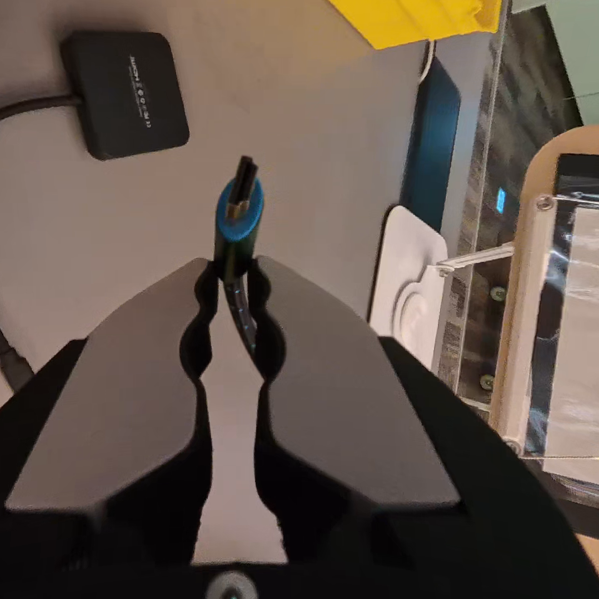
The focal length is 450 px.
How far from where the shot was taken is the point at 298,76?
349mm

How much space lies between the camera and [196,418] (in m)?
0.076

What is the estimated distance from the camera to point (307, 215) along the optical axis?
37.1 cm

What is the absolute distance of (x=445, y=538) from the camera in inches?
2.53

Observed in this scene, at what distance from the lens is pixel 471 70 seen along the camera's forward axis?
62.9 cm

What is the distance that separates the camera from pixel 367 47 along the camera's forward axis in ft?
1.387

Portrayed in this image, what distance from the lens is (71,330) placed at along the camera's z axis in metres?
0.220

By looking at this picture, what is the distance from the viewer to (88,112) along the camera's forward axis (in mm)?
207

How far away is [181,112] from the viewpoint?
0.249 metres
